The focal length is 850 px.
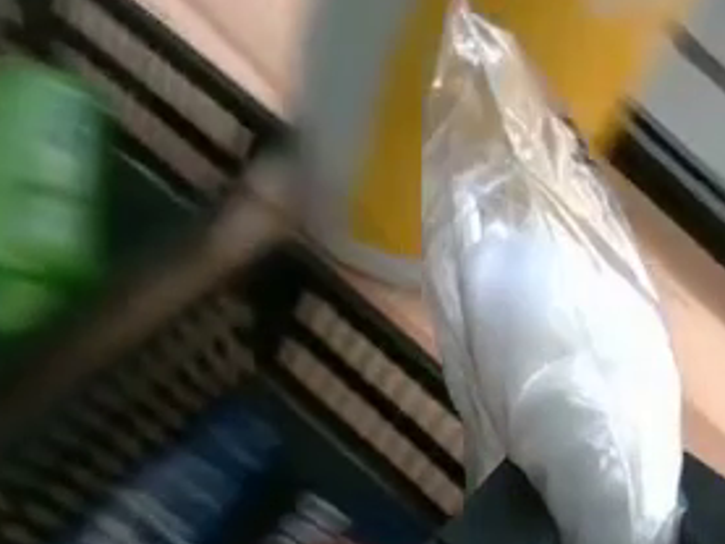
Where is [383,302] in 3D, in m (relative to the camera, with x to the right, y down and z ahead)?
(0.009, 0.011, 0.304)

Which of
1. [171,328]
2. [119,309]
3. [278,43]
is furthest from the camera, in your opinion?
[278,43]

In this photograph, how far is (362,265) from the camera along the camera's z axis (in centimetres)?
30.2

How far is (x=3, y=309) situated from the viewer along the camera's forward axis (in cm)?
25.4

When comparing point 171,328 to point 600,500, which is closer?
point 600,500

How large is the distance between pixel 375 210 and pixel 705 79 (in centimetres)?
172.1

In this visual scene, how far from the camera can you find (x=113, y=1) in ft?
0.944

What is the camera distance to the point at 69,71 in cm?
30.8

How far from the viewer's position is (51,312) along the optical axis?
0.236 meters

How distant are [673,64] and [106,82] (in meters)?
1.705

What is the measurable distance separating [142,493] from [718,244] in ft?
0.795

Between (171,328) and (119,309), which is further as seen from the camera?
(119,309)

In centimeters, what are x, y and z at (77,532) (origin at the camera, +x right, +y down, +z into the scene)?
(-7.0, 6.6, 22.6)

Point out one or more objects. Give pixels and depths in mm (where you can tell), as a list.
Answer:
- yellow-and-white canister [506, 3]: 200 mm
- clear sachet [558, 372]

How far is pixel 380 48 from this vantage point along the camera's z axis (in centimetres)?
22.5

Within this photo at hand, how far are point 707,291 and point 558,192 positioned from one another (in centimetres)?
26.3

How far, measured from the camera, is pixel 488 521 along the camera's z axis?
0.076 metres

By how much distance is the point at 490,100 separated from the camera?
108mm
